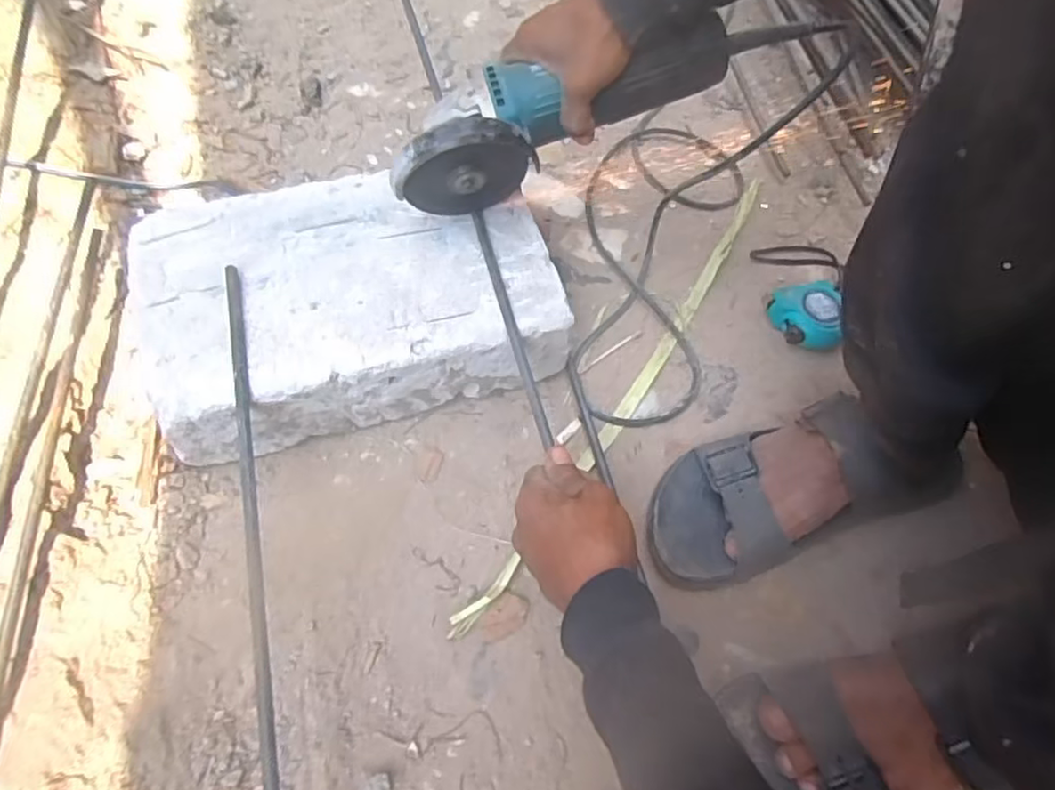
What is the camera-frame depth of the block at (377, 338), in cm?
55.1
